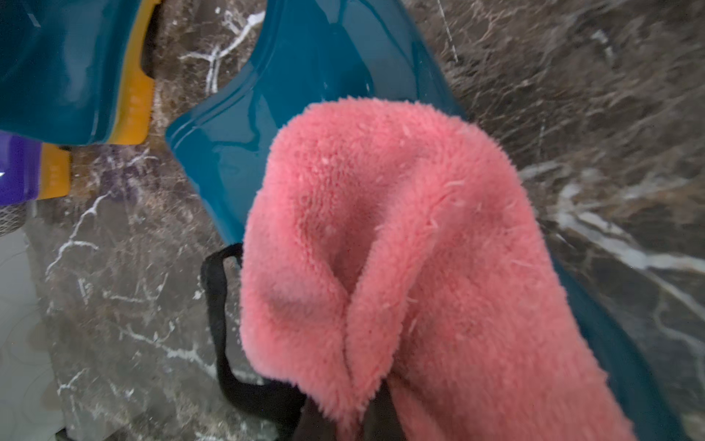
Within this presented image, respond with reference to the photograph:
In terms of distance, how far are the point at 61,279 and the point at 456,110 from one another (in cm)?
59.5

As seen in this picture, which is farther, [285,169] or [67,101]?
[67,101]

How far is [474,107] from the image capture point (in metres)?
0.119

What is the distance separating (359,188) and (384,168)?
0.010 m

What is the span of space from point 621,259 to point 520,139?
0.061 metres

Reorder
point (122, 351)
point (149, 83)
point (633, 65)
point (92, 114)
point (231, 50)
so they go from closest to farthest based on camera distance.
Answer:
point (633, 65), point (231, 50), point (92, 114), point (149, 83), point (122, 351)

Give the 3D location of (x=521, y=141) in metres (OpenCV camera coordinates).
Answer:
(0.077, -0.033, 0.112)

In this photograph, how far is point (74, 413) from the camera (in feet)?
1.400

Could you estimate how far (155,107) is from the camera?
0.765 feet

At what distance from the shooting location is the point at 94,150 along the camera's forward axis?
0.975ft

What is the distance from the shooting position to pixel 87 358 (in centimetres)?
37.4

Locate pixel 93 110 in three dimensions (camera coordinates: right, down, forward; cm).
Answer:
(-21.3, -8.4, 20.3)

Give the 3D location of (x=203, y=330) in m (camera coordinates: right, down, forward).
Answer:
(-0.141, 0.099, 0.235)

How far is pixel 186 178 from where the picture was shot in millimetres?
223

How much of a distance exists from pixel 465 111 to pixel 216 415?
0.316 metres

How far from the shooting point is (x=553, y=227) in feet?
0.360

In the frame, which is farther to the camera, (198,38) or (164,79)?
(164,79)

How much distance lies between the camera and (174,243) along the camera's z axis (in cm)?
24.1

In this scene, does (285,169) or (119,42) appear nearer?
(285,169)

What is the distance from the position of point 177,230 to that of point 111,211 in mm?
134

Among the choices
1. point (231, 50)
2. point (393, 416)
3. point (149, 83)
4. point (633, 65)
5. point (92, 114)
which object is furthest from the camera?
point (149, 83)

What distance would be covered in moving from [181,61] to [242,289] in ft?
0.733

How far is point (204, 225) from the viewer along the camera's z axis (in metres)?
0.217
